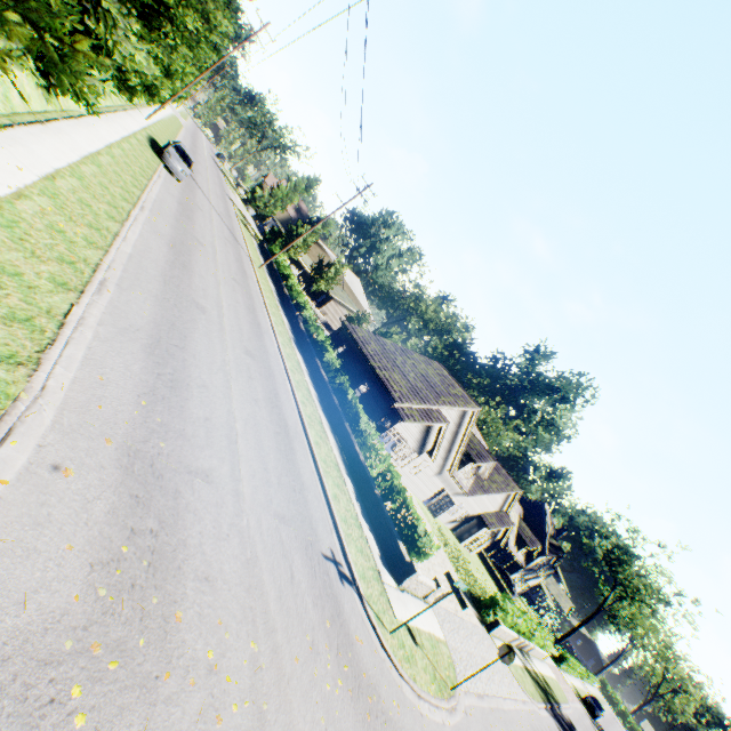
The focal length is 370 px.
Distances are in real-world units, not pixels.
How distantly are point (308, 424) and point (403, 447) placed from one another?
37.5ft

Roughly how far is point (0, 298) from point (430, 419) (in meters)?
19.6

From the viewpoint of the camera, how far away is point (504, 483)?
114 ft

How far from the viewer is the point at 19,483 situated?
169 inches

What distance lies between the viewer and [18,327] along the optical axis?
5586mm

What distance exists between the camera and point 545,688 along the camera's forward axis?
26297mm

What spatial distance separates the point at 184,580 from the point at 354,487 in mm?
10885

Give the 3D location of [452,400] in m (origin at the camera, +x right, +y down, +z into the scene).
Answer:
(5.91, 2.36, 24.72)

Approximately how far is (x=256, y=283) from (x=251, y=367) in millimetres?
14147

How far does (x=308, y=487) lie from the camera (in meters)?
11.8

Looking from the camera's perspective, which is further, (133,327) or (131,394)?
(133,327)

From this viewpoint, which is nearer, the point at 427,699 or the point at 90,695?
the point at 90,695

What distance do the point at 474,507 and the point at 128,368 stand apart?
3366 centimetres

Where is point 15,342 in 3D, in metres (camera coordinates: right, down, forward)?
(-5.14, -0.34, 5.37)

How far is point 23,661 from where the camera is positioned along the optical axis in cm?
338

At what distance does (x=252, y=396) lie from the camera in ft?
40.7

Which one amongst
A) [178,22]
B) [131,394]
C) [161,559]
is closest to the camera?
[161,559]

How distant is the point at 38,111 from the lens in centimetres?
1148

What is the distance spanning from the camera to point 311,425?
15938mm

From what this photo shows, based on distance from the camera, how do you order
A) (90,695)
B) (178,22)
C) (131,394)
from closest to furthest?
(90,695) < (131,394) < (178,22)

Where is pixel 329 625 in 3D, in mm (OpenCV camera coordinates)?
(-786, 5676, 7984)

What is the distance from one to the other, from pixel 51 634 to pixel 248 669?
2.92 metres

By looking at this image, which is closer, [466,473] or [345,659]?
[345,659]
